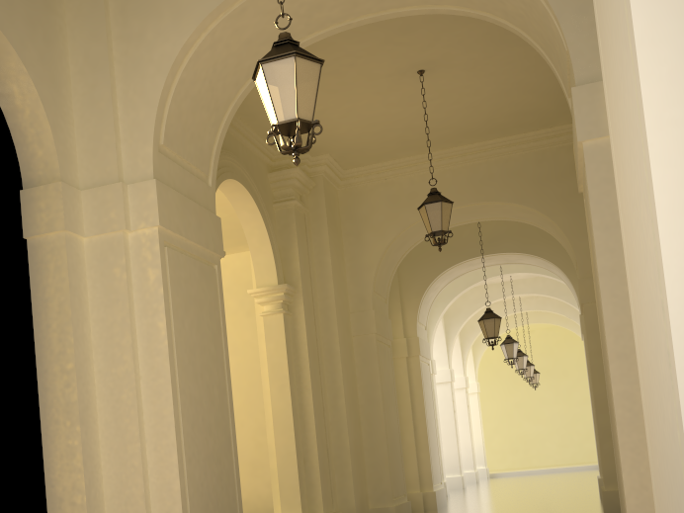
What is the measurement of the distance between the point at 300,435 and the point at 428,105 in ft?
18.1

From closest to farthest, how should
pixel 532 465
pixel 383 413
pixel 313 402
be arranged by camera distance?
pixel 313 402, pixel 383 413, pixel 532 465

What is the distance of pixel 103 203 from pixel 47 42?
4.82 ft

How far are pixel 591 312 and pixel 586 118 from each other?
8544 millimetres

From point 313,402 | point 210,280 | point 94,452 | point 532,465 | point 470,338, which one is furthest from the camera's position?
point 532,465

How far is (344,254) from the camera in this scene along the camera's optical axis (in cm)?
1627

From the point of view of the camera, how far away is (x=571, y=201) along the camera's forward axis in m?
15.4

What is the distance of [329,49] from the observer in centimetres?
1175

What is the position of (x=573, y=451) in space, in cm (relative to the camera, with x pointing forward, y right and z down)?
(3967, 1066, 892)

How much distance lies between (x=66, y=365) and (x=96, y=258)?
1.03 metres

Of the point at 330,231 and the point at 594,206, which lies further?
the point at 330,231

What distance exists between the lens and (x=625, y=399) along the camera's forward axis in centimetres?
647

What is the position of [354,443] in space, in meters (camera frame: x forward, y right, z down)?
(14.87, 0.23, 3.24)

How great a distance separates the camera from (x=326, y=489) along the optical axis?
1399 cm

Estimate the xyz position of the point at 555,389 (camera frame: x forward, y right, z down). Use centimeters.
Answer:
(4044, 992, 619)

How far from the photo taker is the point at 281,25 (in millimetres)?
8754

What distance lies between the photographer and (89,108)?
26.5 ft

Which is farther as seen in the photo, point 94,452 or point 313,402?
point 313,402

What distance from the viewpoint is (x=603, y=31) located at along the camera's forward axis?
138 inches

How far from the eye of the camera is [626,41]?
265cm

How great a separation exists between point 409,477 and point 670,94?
1795cm

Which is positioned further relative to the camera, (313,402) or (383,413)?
(383,413)

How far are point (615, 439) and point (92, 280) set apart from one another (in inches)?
185
